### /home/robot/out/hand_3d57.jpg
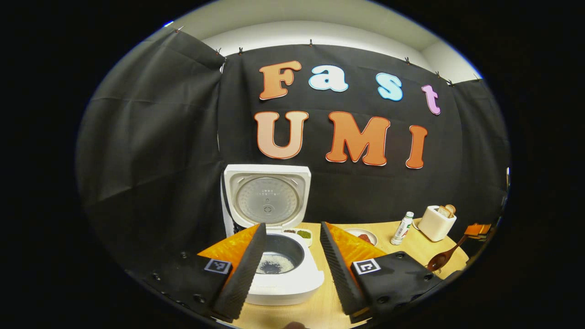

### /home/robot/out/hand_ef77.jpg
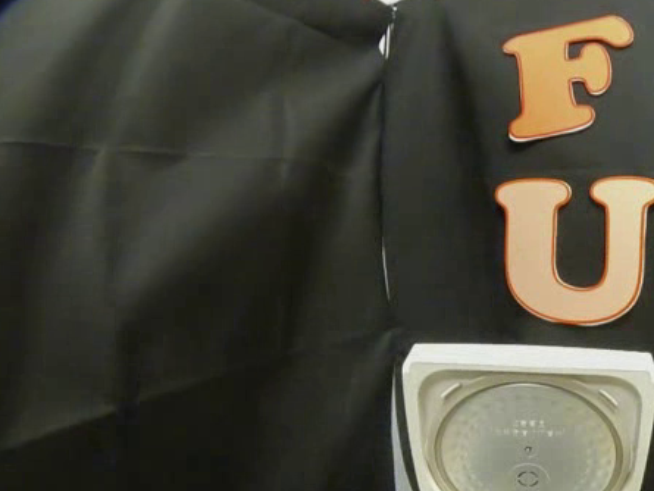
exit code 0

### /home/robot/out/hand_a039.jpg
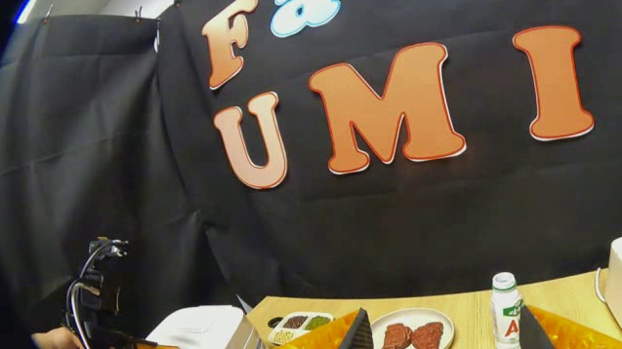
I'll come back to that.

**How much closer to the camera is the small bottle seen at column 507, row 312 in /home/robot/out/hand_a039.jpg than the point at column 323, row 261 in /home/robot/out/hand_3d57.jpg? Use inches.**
2.3 inches

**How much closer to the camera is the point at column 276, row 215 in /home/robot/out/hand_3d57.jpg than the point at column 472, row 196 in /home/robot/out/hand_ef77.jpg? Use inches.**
21.8 inches

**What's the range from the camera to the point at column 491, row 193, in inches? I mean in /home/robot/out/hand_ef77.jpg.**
roughly 37.7 inches

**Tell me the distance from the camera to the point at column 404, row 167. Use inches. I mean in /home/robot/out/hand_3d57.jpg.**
roughly 27.0 inches

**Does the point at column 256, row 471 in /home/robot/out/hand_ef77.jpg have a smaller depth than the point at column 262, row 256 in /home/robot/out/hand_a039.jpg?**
yes

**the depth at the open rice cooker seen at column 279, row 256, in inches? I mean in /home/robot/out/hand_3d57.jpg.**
roughly 17.3 inches

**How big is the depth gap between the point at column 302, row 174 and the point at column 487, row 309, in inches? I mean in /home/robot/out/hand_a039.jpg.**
roughly 15.0 inches

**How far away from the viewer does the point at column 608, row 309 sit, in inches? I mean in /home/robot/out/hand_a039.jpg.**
roughly 13.3 inches

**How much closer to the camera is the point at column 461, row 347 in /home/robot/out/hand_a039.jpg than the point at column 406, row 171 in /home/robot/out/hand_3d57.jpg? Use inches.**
8.5 inches

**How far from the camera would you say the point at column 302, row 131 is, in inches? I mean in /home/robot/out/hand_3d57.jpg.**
roughly 31.4 inches

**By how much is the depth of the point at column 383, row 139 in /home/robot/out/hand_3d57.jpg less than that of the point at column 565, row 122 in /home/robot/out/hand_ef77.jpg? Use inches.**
5.7 inches

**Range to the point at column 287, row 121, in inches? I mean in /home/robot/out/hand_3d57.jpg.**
roughly 32.2 inches

